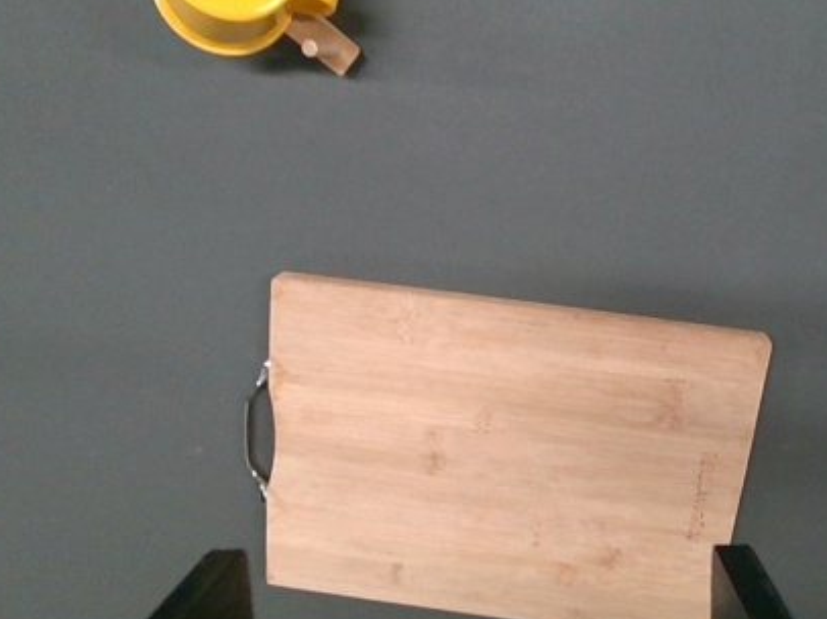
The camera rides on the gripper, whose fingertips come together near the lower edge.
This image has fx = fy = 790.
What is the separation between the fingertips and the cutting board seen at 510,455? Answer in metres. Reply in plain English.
0.384 meters, roughly.
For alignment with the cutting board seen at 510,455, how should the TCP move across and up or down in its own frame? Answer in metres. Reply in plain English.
You'd move 0.006 meters to the left and 0.078 meters down.
